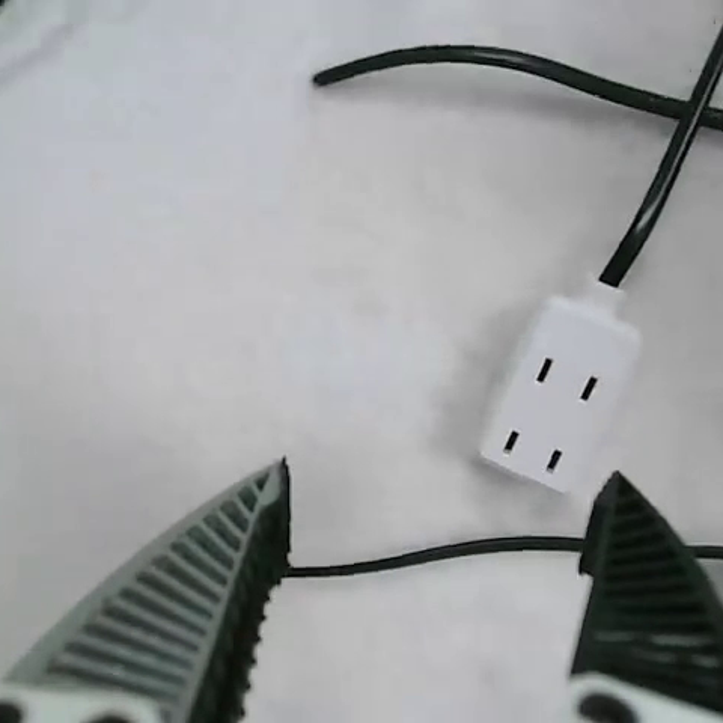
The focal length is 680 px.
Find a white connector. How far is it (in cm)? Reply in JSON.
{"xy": [535, 413], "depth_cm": 17.2}
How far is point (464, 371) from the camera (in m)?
0.182
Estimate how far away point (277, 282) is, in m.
0.187
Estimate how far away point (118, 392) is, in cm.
20.3
